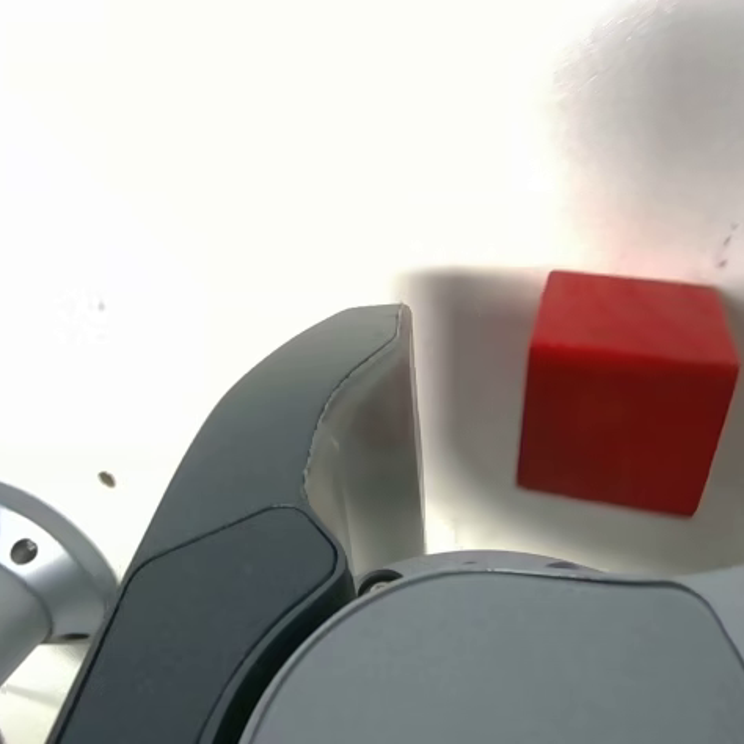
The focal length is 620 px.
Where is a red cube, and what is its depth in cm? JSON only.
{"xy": [628, 390], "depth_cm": 12.2}
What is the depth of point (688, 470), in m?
0.127
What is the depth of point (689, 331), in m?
0.126
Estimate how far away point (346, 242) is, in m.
0.169
